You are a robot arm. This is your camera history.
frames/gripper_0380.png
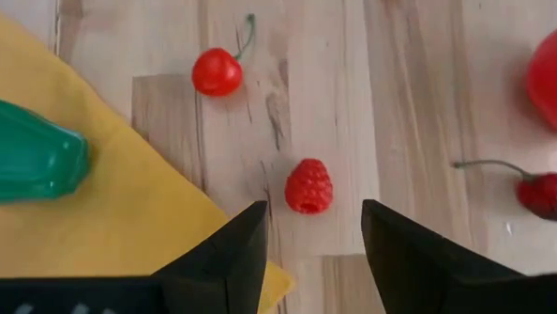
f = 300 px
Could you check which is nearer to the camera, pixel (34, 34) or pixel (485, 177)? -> pixel (485, 177)
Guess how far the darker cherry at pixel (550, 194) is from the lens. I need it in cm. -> 13.3 centimetres
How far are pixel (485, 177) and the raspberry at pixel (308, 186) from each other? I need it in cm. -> 9.5 centimetres
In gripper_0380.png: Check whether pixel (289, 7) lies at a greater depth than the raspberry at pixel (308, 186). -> yep
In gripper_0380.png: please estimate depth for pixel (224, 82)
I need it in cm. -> 15.2 centimetres
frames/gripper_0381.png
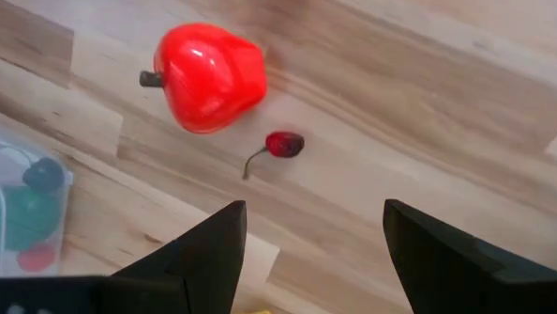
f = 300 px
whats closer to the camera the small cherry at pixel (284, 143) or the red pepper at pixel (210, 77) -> the red pepper
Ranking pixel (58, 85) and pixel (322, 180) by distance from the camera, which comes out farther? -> pixel (58, 85)
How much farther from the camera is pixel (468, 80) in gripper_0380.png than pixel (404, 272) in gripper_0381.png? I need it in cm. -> 7.3 centimetres
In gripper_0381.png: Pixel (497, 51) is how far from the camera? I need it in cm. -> 15.9 centimetres
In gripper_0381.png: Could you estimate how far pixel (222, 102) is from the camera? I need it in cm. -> 15.9 centimetres
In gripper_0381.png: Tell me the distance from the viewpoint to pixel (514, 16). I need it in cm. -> 15.4 centimetres
